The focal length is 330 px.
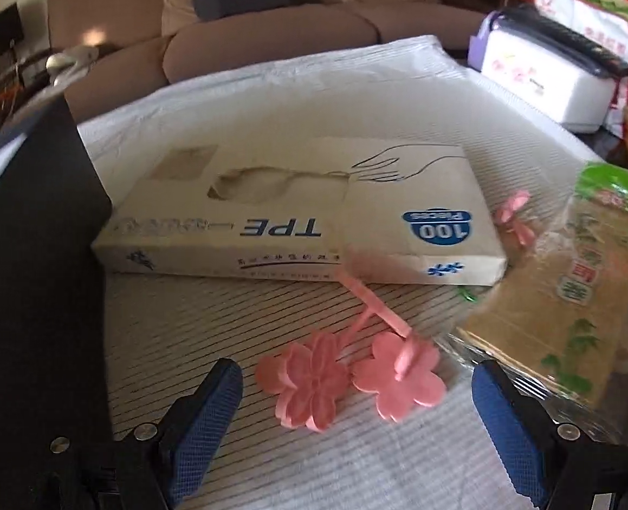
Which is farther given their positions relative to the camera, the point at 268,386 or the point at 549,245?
the point at 549,245

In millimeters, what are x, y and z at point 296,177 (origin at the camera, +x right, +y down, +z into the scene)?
(-12, -53, 226)

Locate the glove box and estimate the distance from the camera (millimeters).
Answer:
(299, 210), 202 millimeters

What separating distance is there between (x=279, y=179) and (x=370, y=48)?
36.6 cm

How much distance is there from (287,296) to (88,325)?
124mm

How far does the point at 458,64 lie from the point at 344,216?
0.404m

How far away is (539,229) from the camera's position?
208 millimetres

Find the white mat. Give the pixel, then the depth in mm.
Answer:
(358, 491), 117 mm

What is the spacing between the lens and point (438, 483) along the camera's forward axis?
114 mm

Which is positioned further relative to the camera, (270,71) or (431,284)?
(270,71)

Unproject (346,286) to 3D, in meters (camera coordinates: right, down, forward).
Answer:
(0.017, 0.016, 0.173)

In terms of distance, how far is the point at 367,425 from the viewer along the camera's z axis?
0.137 metres

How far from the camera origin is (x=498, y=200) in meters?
0.232

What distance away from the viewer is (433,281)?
174mm

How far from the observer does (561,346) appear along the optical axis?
121 mm

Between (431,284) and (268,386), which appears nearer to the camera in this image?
(268,386)

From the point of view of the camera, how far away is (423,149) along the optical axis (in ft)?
0.787

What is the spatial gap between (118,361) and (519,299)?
9.04 inches

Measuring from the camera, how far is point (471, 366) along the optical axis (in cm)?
14.5
